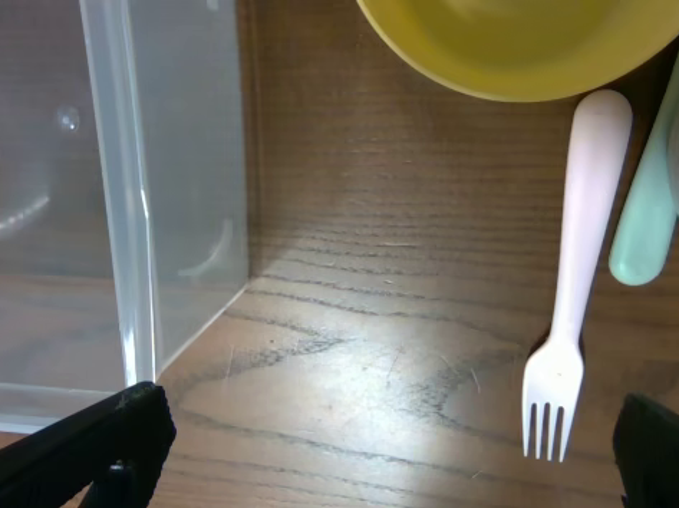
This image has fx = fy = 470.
(1) If the gripper moved left, as seen from its wrist camera, would that carry it toward the fork located at x=602, y=121? Return JSON.
Solution: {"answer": "no"}
(2) To fix the centring error on the fork located at x=602, y=121, should the camera be rotated left or right? Return JSON.
Solution: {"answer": "right"}
(3) If you push the container located at x=89, y=203 toward the centre of the photo, on which side of it are you, right or left? Return JSON.
Solution: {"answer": "left"}
(4) From the wrist camera's view, which side of the pale green utensil handle located at x=640, y=246 faces away from the gripper: left or right? Return JSON.
Solution: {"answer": "right"}
